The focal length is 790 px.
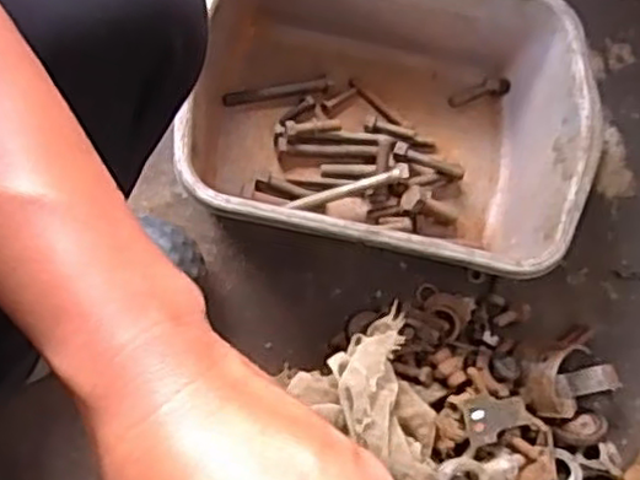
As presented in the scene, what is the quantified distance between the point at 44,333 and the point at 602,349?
0.62m

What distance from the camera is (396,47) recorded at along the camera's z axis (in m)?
0.78

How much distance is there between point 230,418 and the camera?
225 mm

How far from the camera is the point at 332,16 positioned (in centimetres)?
74.8

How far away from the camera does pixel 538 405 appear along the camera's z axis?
2.290ft

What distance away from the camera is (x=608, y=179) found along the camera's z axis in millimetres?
793

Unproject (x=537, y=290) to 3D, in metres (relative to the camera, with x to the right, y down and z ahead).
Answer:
(0.194, 0.043, 0.756)

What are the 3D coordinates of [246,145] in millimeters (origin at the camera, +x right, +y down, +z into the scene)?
(-71, -90, 742)

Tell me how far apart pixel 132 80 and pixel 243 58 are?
1.468 feet

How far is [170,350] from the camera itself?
237 millimetres

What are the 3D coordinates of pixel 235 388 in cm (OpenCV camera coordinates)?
(-2.5, 4.3, 23.6)

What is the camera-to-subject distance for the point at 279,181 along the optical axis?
0.74m

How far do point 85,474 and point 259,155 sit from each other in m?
0.32

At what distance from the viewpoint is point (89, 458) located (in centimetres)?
66.1

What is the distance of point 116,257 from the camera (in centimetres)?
24.4
